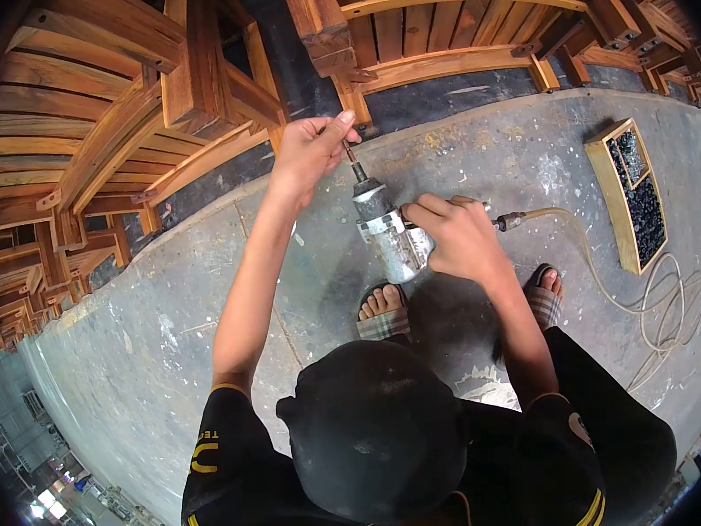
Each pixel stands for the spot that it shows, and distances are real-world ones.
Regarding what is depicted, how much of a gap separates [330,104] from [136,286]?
2.696ft

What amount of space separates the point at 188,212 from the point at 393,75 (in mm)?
589

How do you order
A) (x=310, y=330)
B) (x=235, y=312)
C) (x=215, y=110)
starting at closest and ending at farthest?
(x=215, y=110) < (x=235, y=312) < (x=310, y=330)

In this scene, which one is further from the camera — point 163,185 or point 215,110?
point 163,185

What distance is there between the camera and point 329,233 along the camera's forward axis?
1.852 feet

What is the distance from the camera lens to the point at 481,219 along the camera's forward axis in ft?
0.928

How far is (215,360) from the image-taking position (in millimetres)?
307

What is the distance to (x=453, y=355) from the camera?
58.1cm

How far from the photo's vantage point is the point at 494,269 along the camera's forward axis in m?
0.278

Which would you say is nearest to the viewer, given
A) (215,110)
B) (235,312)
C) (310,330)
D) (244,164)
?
(215,110)

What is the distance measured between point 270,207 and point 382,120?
369mm

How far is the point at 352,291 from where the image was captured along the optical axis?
0.584 metres

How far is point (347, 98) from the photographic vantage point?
45.5 cm

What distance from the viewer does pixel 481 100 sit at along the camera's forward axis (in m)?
0.451

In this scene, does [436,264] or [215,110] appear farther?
[436,264]

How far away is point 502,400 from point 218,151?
964 millimetres

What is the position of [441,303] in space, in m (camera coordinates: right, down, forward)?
(0.197, 0.088, 0.555)

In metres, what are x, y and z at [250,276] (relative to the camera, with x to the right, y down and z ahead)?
(-0.110, 0.015, 0.281)

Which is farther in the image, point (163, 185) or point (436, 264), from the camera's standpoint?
point (163, 185)

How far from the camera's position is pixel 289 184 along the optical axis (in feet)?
0.841

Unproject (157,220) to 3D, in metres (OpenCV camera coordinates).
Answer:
(-0.538, -0.116, 0.604)

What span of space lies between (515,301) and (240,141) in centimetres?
59.5

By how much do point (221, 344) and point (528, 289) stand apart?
58.6 centimetres
